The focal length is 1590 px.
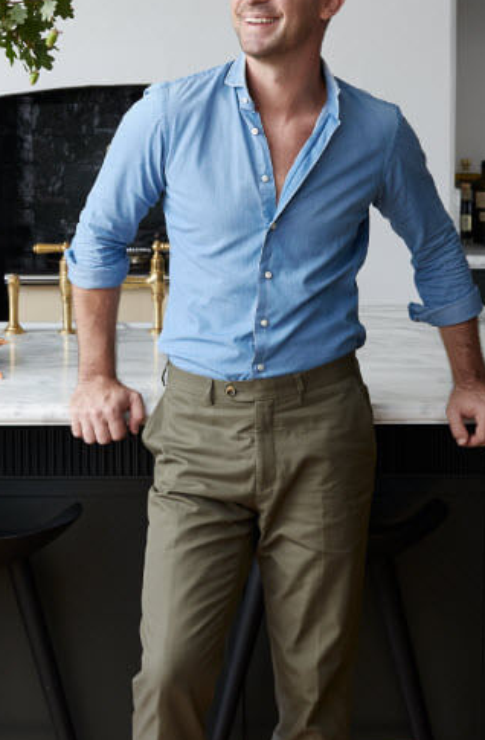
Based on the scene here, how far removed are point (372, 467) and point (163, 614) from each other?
1.42ft

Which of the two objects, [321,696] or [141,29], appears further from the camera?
[141,29]

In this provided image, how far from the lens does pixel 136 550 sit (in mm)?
3136

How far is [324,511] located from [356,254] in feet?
1.46

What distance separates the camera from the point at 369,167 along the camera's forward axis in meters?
2.66

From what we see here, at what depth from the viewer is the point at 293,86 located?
262 cm

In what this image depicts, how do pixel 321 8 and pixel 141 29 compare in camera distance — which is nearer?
pixel 321 8

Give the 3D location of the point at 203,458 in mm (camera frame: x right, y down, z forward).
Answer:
(-64, 146, 2617)

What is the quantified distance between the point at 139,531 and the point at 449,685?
692 mm

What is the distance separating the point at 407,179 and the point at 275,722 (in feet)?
3.73

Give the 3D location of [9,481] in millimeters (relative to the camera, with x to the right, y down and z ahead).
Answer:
(-456, 218, 3098)

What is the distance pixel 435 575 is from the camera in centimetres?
316

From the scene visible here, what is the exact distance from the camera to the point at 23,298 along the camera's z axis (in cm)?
574

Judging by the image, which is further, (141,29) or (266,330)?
(141,29)

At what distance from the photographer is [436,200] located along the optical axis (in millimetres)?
2781

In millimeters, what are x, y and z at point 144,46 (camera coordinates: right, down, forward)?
(-350, -1151, 5629)

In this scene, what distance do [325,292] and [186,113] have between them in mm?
373

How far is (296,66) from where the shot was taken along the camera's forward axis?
103 inches

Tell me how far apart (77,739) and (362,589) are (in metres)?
0.73

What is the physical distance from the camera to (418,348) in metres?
3.36

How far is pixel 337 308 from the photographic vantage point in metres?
2.66
